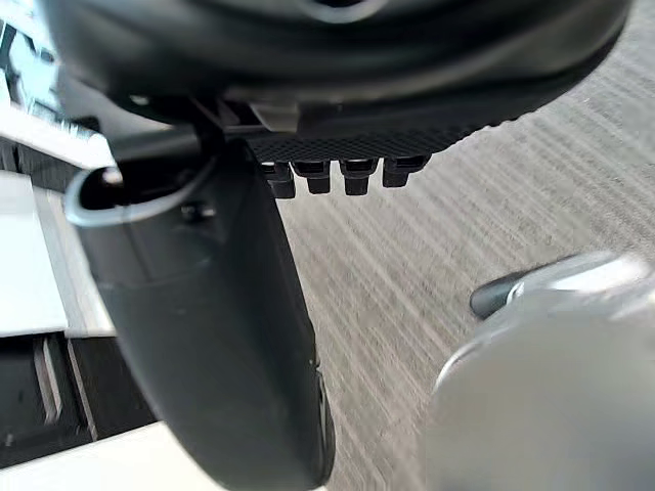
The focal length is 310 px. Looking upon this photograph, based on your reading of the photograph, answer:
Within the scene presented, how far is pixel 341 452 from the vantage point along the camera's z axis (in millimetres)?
609

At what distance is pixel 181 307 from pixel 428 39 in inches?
2.16

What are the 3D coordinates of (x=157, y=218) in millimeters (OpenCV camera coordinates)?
(-26, -5, 45)

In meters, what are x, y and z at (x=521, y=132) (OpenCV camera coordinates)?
(0.371, -0.237, 0.614)

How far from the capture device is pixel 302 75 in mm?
48

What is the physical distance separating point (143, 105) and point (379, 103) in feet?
0.13

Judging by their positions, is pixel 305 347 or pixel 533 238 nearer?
pixel 305 347

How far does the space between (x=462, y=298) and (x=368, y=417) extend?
0.29m

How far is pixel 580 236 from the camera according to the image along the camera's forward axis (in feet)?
1.78

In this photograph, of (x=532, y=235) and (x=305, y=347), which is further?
(x=532, y=235)

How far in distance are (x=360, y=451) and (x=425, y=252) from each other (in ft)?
1.34

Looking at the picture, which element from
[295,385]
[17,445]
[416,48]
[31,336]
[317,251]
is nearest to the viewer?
[416,48]

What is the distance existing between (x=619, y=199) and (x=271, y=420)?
2.305 feet

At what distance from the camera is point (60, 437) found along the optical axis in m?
0.34

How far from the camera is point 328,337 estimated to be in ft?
2.18

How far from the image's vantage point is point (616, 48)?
1.915 ft

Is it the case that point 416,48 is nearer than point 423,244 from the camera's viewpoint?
Yes

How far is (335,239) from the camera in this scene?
2.332ft

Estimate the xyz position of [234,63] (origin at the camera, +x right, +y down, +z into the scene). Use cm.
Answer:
(-1.4, -2.7, 4.5)

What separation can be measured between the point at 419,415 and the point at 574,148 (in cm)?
57.5

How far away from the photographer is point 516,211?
588mm

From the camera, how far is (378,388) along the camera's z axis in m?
0.61

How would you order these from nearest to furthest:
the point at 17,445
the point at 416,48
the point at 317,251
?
the point at 416,48 < the point at 17,445 < the point at 317,251
